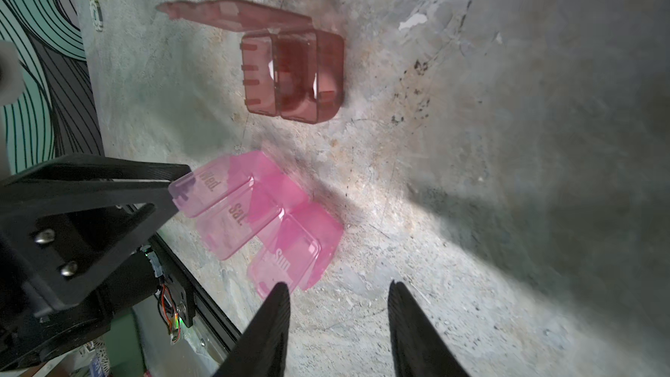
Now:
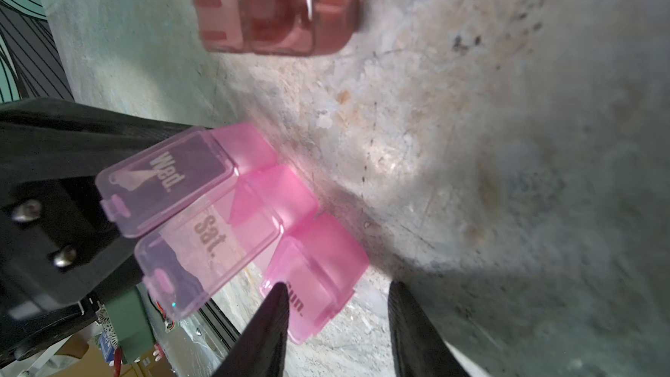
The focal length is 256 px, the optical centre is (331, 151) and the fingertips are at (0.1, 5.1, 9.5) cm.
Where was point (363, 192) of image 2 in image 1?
[346, 203]
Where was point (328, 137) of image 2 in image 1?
[324, 167]
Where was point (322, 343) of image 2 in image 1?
[316, 327]
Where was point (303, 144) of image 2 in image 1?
[307, 171]
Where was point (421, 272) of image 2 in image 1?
[382, 255]
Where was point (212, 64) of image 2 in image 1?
[243, 114]
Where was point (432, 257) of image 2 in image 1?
[388, 244]
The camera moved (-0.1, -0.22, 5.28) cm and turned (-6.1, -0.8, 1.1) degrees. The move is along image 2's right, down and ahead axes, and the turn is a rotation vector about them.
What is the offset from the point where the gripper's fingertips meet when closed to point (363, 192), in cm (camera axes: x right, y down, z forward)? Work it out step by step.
Same point in image 1: (346, 203)
Lens distortion: small, but non-square pixels can throw off triangulation
Estimated depth ≈ 9.3 cm
Right of the camera = (x - centre x) × depth / focal length = (363 - 331) × 9.3 / 256 = 1.2 cm
Down from the camera = (y - centre y) × depth / focal length = (192 - 151) × 9.3 / 256 = 1.5 cm
Offset = (right, down, depth) - fingertips = (1.2, 1.5, 9.3) - (0.1, 5.1, 9.5) = (1.1, -3.6, -0.2) cm
Between the fingers? no
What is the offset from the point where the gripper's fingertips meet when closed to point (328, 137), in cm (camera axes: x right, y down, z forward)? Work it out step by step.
Same point in image 1: (324, 167)
Lens distortion: small
Without the rotation = (324, 167) rotated by (6.1, 0.8, -1.1) degrees = (328, 140)
Parallax in y = 140 - 137 = 3 px, too small to triangulate
Estimated depth ≈ 9.6 cm
Right of the camera = (x - centre x) × depth / focal length = (328 - 331) × 9.6 / 256 = -0.1 cm
Down from the camera = (y - centre y) × depth / focal length = (137 - 151) × 9.6 / 256 = -0.5 cm
Offset = (right, down, depth) - fingertips = (-0.1, -0.5, 9.6) - (0.1, 5.1, 9.5) = (-0.2, -5.6, 0.1) cm
Between the fingers? no
